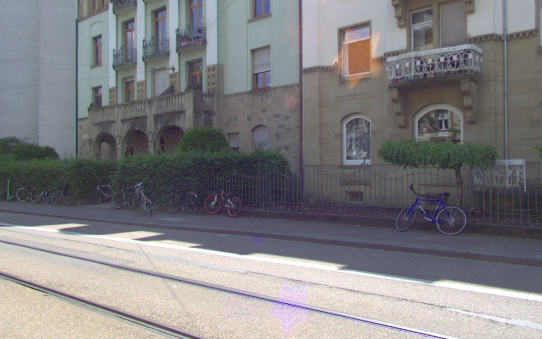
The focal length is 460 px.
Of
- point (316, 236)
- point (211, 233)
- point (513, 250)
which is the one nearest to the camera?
point (513, 250)

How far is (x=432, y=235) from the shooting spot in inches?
408

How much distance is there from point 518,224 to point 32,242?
10.5 m

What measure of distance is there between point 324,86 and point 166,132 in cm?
1028

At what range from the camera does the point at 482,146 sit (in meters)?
12.7

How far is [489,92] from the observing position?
1533 cm

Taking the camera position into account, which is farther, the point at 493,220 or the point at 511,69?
the point at 511,69

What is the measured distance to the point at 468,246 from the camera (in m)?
8.86

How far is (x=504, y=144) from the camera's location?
1538 cm

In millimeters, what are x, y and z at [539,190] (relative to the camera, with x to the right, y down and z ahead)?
(8263, 616, 14238)

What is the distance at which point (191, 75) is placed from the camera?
25179mm

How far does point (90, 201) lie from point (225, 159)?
340 inches

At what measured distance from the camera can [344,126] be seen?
64.2 feet

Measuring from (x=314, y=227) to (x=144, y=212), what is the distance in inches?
294

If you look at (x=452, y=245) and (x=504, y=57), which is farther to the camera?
(x=504, y=57)

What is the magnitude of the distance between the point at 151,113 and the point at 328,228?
604 inches

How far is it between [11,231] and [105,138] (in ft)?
56.3

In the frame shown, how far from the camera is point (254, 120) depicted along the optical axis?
22.3 meters

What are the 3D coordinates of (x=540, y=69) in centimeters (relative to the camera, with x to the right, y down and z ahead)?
(861, -311, 1475)

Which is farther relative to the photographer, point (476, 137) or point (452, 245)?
point (476, 137)

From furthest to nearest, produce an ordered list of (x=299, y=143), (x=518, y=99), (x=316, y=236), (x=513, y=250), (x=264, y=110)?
(x=264, y=110) → (x=299, y=143) → (x=518, y=99) → (x=316, y=236) → (x=513, y=250)

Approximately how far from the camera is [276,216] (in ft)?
45.2

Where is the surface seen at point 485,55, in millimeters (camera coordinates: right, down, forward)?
(7176, -3696, 15426)
